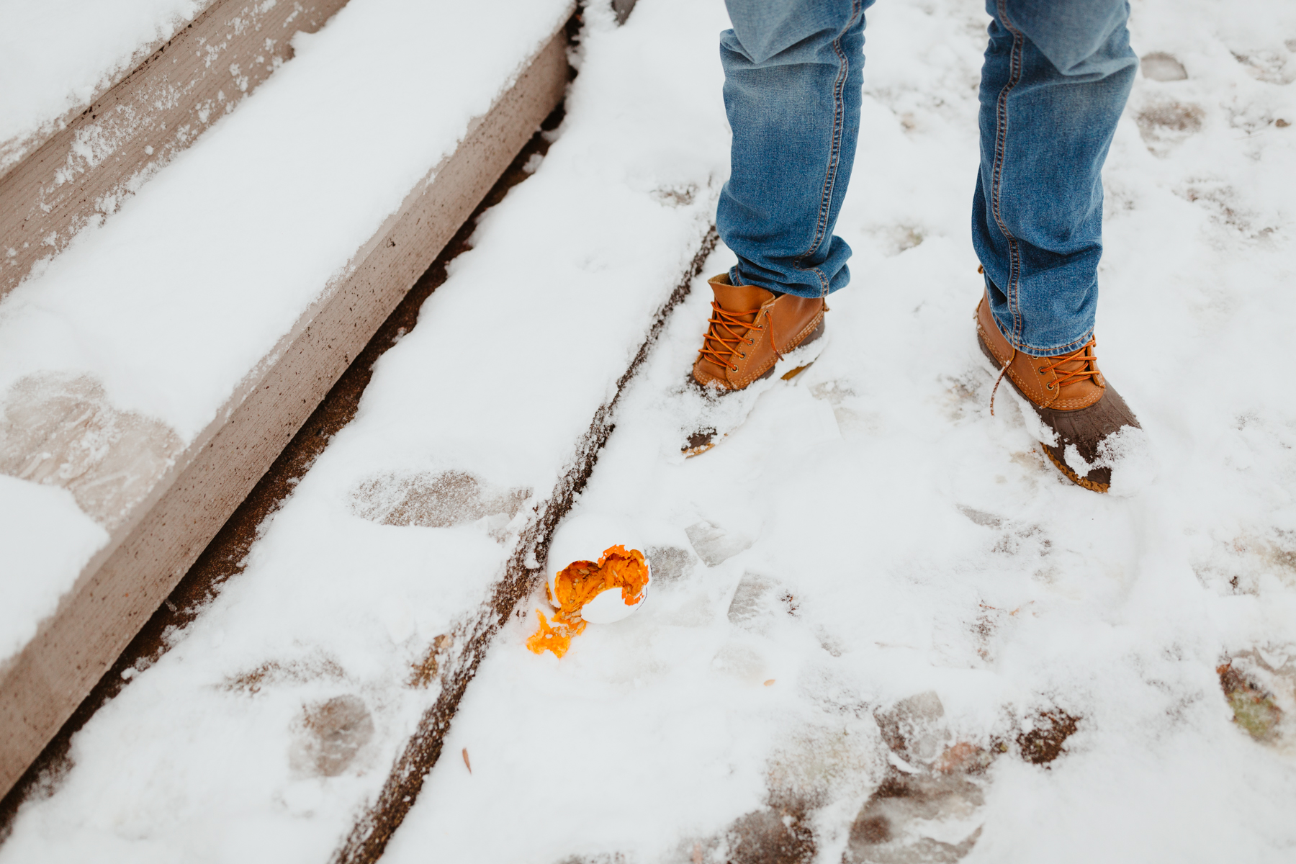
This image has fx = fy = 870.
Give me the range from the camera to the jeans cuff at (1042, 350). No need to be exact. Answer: I'd estimate 106 cm.
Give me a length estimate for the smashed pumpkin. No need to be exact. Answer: It comes to about 17 cm.
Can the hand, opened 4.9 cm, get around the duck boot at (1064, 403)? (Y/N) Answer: N
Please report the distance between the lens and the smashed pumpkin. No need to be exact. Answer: Its depth is about 96 cm.
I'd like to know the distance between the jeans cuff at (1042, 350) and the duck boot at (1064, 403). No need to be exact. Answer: Around 8 cm.
